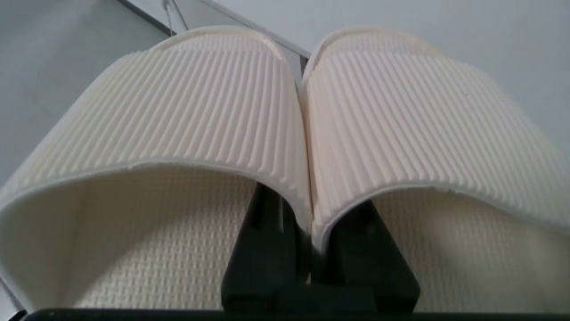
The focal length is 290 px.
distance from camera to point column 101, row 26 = 178.7 centimetres
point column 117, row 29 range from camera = 176.6 centimetres
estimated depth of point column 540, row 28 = 34.3 centimetres
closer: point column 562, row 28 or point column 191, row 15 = point column 562, row 28
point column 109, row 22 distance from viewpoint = 178.5 centimetres
